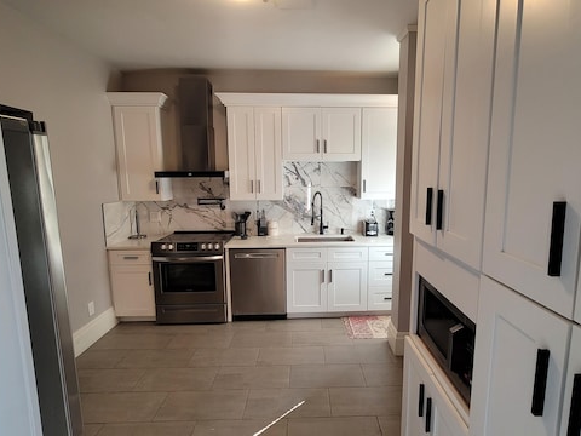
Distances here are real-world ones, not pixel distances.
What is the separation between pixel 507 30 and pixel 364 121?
2.94 meters

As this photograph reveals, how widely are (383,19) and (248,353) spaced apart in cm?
309

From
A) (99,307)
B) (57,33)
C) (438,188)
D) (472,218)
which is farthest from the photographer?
(99,307)

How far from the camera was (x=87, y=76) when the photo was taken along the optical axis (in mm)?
3348

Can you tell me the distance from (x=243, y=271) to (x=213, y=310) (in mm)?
551

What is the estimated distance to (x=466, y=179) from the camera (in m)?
1.03

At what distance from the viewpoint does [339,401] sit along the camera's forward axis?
7.81 ft

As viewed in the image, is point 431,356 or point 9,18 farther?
point 9,18

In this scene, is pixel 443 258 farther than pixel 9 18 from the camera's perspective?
No

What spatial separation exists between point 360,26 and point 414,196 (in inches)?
71.5

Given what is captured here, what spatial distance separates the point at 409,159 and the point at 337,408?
203 centimetres

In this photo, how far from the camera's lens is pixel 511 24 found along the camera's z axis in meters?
0.79

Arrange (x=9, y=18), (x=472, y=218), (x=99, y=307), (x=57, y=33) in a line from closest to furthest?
(x=472, y=218) < (x=9, y=18) < (x=57, y=33) < (x=99, y=307)

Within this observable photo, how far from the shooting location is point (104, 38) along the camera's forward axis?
9.89 ft

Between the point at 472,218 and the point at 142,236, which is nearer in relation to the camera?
the point at 472,218

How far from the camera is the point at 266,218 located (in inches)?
165

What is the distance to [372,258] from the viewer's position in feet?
11.9

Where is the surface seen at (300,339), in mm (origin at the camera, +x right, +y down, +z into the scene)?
(114, 1237, 3299)

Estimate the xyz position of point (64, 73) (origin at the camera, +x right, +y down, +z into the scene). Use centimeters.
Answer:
(-200, -129, 304)

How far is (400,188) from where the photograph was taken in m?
2.81

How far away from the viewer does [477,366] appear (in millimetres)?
967

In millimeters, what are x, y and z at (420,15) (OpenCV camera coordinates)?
(594, -922, 1438)

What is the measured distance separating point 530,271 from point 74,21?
136 inches
